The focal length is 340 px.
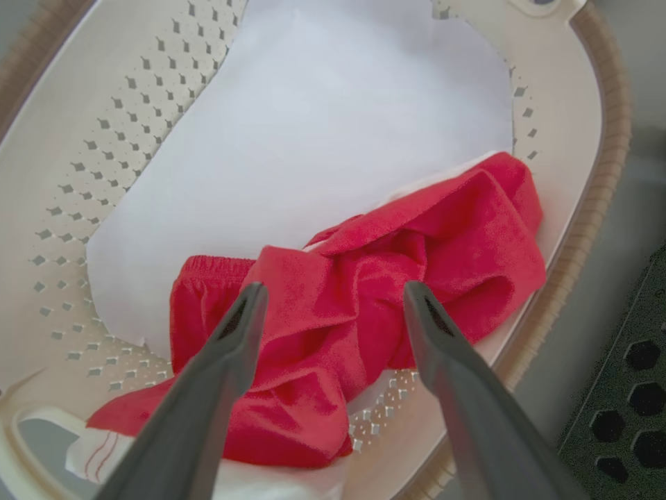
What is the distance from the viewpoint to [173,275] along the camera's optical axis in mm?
221

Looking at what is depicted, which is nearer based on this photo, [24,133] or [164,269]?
[24,133]

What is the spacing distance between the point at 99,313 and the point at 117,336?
17 millimetres

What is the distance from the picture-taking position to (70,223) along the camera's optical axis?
174 millimetres

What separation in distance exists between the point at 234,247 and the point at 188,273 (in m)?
0.034

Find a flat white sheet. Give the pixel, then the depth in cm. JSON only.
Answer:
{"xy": [315, 139], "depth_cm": 23.4}

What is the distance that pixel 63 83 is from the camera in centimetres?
13.8

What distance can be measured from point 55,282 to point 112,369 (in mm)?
55

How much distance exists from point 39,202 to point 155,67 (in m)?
0.089

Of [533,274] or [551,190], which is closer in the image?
[533,274]

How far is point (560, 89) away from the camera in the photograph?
183 millimetres

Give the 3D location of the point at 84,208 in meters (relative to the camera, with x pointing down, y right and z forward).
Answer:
(-0.023, -0.135, 0.180)

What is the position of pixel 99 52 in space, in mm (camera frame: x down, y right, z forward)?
(-87, -102, 146)

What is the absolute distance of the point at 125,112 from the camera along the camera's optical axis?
0.175 metres

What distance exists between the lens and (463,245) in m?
0.159

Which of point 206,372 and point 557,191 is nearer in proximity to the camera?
point 206,372

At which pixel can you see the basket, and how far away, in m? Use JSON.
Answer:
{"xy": [605, 173], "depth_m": 0.156}

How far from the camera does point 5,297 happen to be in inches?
5.55

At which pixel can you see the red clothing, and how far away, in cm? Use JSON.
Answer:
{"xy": [370, 299], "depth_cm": 16.2}

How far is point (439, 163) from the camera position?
0.240m
